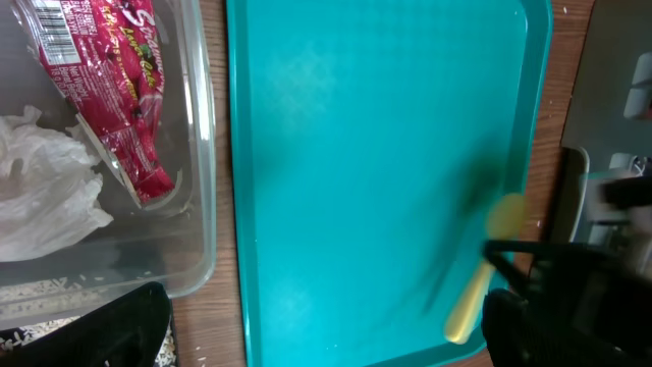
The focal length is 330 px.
distance from camera to the spot at pixel (314, 329)	33cm
camera-to-spot at pixel (487, 193) distance	36cm
depth reading for the spot at pixel (281, 347)	33cm
